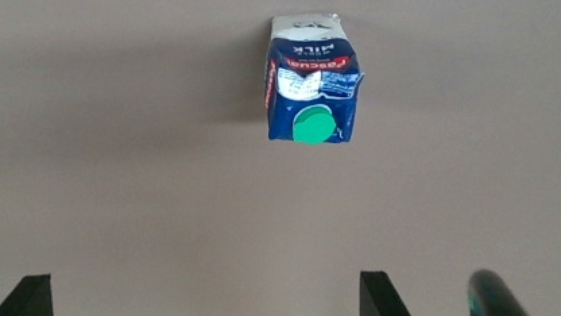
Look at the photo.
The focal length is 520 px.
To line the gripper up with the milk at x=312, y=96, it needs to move 6.8 cm right.
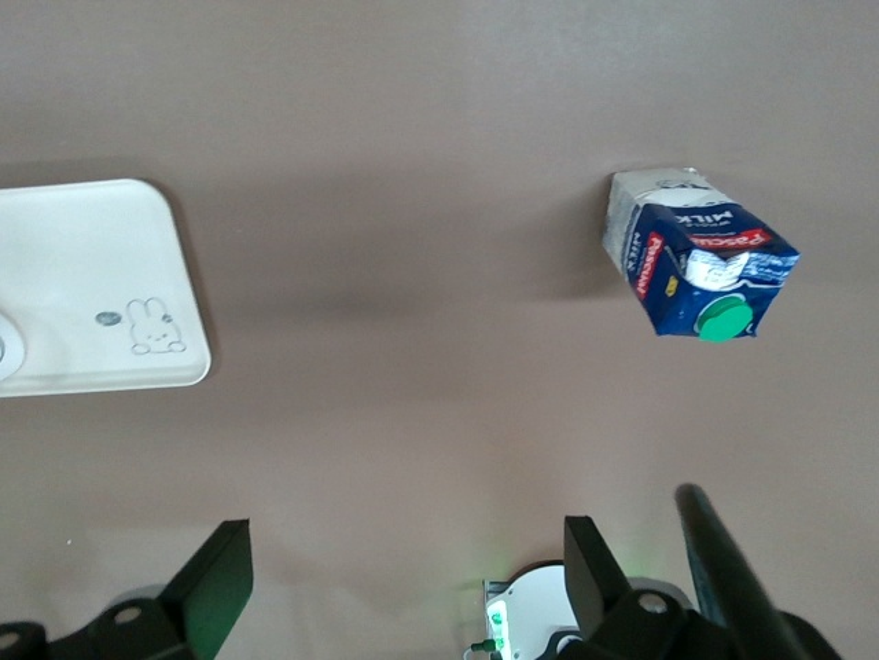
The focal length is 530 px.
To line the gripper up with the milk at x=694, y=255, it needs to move 16.1 cm right.
